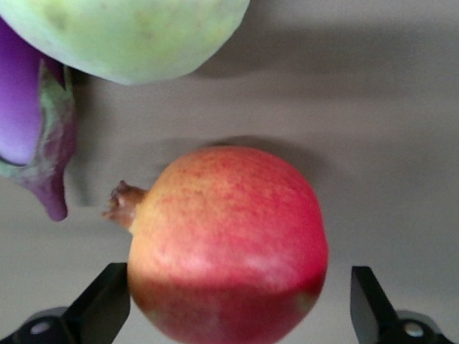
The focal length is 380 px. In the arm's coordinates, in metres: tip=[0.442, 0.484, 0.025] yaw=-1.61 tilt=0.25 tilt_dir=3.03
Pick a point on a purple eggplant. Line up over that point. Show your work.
Purple eggplant: pixel (14, 95)
Spot straight below the gripper: (247, 234)
Offset right in the image: about -0.077 m
Offset up in the image: about 0.082 m
Image right, in the arm's axes = (cos(yaw), sin(yaw)) = (cos(-1.61), sin(-1.61)) = (-0.039, -0.999)
Image up, in the arm's axes = (-sin(yaw), cos(yaw)) = (0.999, -0.039)
Move = offset right * image right + offset up * image up = -0.077 * (-0.039, -0.999) + 0.082 * (0.999, -0.039) = (0.085, 0.074) m
Goal = tip + move = (0.442, 0.484) + (0.085, 0.074) = (0.527, 0.558) m
Length of the move = sqrt(0.085^2 + 0.074^2) = 0.113 m
Lined up already (within 0.02 m)? 0.113 >= 0.02, so no
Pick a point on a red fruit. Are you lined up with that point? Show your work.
Red fruit: pixel (228, 259)
Spot straight below the gripper: (247, 234)
Offset right in the image: about -0.001 m
Offset up in the image: about 0.040 m (measured parallel to the ground, though from here the point appears below the landing spot)
Image right, in the arm's axes = (cos(yaw), sin(yaw)) = (cos(-1.61), sin(-1.61)) = (-0.039, -0.999)
Image up, in the arm's axes = (-sin(yaw), cos(yaw)) = (0.999, -0.039)
Move = offset right * image right + offset up * image up = -0.001 * (-0.039, -0.999) + 0.040 * (0.999, -0.039) = (0.040, -0.001) m
Goal = tip + move = (0.442, 0.484) + (0.040, -0.001) = (0.482, 0.483) m
Length of the move = sqrt(0.040^2 + (-0.001)^2) = 0.040 m
Lined up (within 0.02 m)? 0.040 >= 0.02, so no
